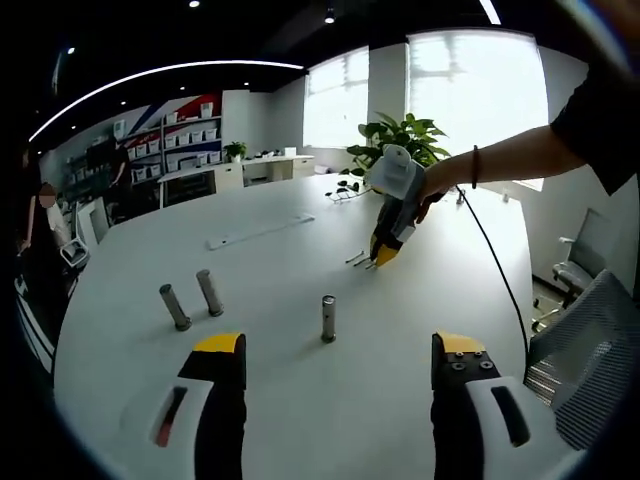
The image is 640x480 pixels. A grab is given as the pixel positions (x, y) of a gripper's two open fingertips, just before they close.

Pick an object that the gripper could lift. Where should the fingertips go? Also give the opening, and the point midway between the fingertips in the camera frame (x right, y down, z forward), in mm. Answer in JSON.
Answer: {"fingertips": [[194, 291], [226, 292]], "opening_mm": 51, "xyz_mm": [-164, 64, 241]}

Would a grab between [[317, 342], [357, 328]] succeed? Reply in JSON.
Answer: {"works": false, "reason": "misses"}

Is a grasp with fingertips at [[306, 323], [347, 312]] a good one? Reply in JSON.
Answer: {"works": true}

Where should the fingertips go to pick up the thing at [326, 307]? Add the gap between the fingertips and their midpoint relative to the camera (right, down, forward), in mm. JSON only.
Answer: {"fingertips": [[303, 321], [353, 319]], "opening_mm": 54, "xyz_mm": [-6, 82, 217]}

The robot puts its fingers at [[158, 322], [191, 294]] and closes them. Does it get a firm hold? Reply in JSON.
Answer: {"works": true}

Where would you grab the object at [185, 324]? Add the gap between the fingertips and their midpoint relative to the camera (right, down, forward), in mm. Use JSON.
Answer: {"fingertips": [[170, 321], [175, 293]], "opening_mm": 55, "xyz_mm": [-207, 81, 206]}

